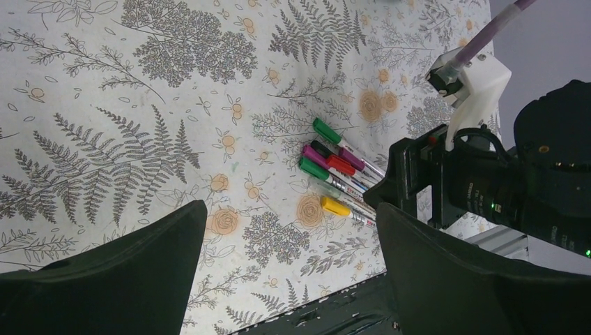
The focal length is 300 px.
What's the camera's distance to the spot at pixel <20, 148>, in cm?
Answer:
22.4cm
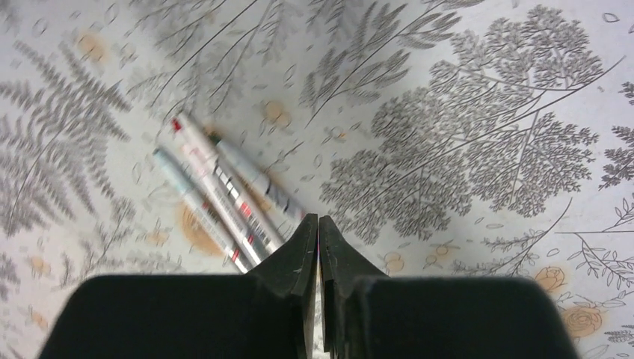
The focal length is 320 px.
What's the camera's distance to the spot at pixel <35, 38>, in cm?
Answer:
17.9cm
